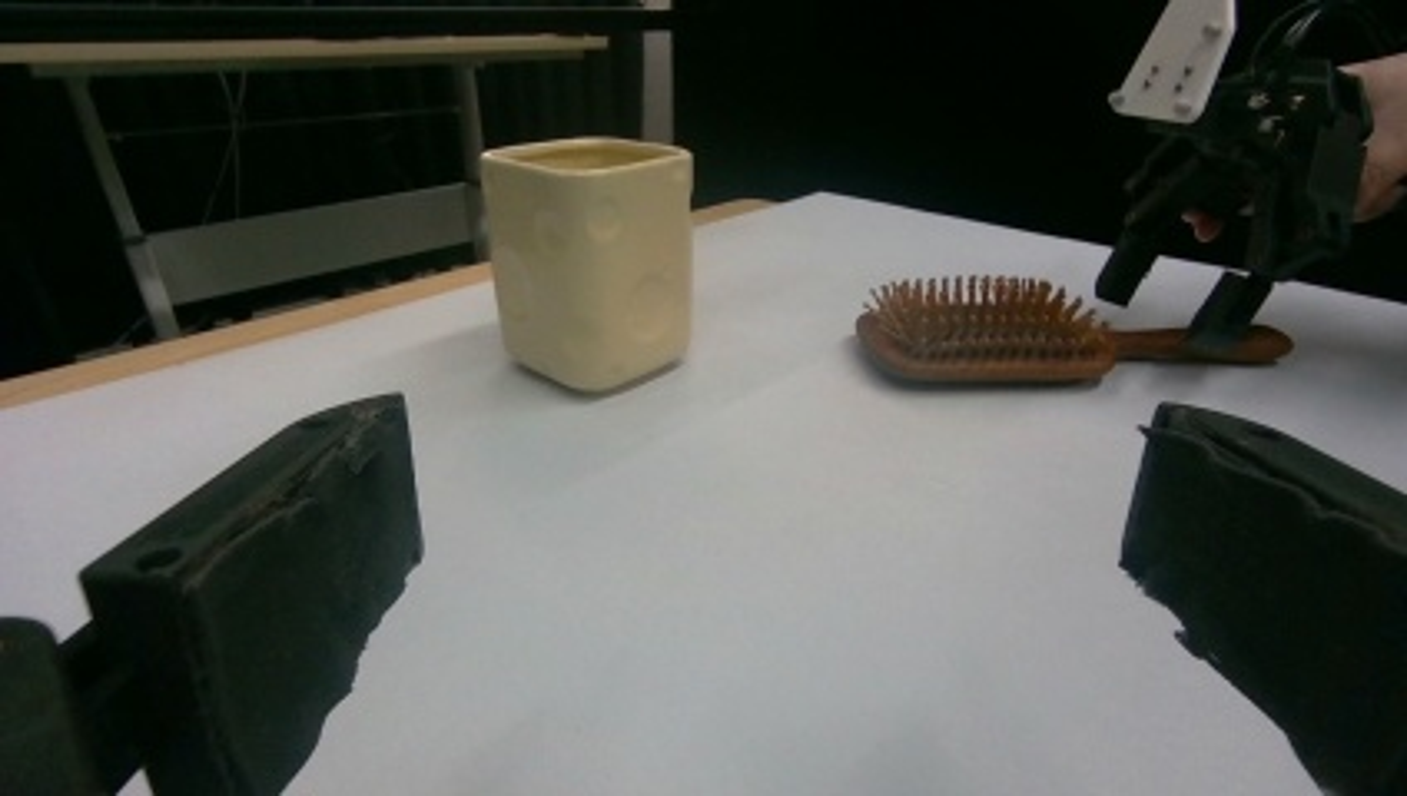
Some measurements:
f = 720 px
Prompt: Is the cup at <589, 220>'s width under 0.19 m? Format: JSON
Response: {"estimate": true}

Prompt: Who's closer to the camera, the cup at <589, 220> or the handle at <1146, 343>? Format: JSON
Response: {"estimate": "cup"}

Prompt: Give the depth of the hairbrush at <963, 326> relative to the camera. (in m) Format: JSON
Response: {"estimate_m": 0.384}

